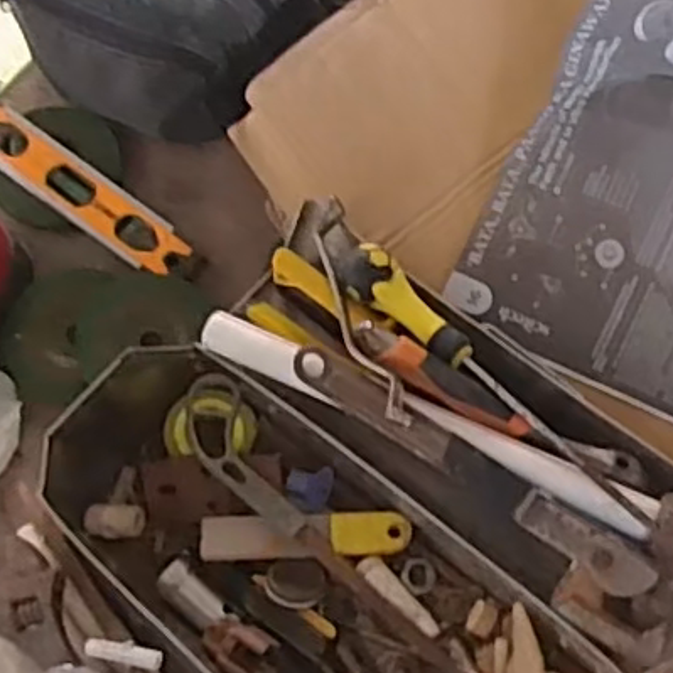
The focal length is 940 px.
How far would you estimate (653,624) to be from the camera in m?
0.518

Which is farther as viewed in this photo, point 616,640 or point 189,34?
point 189,34

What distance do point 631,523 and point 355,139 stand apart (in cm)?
32.2

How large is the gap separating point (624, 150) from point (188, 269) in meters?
0.326

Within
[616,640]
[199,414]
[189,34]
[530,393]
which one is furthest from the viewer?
[189,34]

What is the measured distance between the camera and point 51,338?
0.707 metres

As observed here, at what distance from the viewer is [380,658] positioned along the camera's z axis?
0.582 m

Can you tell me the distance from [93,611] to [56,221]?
12.00 inches

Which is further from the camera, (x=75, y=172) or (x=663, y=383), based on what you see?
(x=75, y=172)

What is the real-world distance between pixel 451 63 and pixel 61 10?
28.4 cm

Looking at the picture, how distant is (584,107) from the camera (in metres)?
0.611

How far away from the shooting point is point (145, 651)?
1.805 ft

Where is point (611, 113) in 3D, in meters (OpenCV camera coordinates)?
(0.182, -0.146, 0.605)

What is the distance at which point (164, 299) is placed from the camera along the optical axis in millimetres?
709

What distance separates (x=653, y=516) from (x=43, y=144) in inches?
20.67

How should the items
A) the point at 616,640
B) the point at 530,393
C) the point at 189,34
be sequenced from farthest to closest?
the point at 189,34 → the point at 530,393 → the point at 616,640

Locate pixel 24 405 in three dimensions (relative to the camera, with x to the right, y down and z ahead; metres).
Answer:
(-0.215, 0.049, 0.698)

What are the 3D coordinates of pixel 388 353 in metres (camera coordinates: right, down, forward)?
(0.032, 0.010, 0.559)

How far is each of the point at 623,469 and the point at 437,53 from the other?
308mm

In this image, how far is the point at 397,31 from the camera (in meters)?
0.657

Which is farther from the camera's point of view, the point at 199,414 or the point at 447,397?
the point at 199,414

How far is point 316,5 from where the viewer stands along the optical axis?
0.773 metres

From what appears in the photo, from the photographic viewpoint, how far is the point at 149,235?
0.726m
